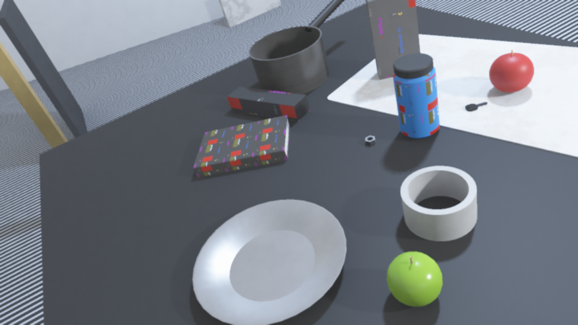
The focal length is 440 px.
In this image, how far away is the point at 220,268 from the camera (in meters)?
0.62

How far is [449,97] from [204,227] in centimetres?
49.7

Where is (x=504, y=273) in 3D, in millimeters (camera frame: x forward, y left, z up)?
(509, -248, -127)

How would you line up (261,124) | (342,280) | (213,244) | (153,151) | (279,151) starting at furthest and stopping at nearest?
(153,151), (261,124), (279,151), (213,244), (342,280)

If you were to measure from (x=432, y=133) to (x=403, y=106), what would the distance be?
0.233ft

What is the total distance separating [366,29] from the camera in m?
1.17

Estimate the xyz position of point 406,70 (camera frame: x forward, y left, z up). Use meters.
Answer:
(0.671, -0.177, 0.139)

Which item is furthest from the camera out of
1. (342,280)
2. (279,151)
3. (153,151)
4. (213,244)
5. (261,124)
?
(153,151)

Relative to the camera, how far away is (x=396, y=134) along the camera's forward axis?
2.532 ft

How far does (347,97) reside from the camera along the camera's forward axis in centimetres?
91.3

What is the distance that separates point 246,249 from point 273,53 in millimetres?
588

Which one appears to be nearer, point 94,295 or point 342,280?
point 342,280

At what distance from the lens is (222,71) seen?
47.20 inches

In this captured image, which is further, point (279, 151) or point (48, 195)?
point (48, 195)

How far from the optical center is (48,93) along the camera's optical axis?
7.462ft

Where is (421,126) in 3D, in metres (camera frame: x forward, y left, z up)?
(0.720, -0.216, 0.058)

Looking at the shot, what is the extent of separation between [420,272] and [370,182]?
0.23 metres

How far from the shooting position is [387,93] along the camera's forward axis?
882 millimetres

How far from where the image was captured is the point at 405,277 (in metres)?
0.48

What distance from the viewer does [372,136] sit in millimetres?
771

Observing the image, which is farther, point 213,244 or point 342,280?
point 213,244

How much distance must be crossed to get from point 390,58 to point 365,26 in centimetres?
32.0

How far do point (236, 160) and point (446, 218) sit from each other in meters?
0.40
